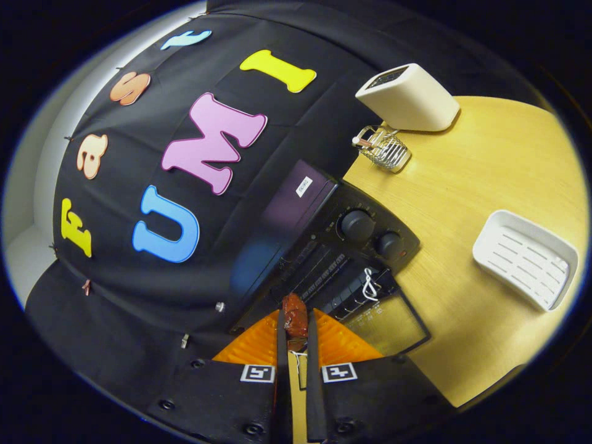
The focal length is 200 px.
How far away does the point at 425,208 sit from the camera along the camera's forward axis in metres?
0.30

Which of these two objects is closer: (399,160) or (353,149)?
(399,160)

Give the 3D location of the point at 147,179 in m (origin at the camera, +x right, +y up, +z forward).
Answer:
(-0.587, 0.203, 0.624)

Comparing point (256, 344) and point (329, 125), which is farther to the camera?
point (329, 125)

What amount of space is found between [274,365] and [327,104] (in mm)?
806

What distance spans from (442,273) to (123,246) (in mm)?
1136

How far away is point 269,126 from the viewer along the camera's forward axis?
63.2 cm

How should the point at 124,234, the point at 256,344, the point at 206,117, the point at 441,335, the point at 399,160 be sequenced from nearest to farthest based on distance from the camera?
the point at 256,344 < the point at 441,335 < the point at 399,160 < the point at 206,117 < the point at 124,234

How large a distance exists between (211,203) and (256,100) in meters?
0.46

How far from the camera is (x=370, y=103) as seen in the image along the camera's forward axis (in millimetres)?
387

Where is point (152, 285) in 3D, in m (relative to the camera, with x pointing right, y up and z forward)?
(-0.688, -0.340, 0.736)

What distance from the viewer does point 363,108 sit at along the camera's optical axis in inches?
25.07

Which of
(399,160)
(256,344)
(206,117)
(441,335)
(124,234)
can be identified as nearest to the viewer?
(256,344)

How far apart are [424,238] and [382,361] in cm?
27.8

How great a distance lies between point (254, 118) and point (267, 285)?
640 millimetres

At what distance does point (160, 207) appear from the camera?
673 millimetres

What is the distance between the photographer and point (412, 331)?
7.82 inches

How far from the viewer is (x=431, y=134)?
0.35 m

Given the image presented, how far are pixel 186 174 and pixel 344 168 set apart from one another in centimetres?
58.7

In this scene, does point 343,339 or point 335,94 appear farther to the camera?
point 335,94

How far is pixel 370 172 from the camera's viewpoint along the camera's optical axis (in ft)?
1.75

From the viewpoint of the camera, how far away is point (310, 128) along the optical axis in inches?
25.63

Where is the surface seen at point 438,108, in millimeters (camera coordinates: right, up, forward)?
(265, 248, 242)
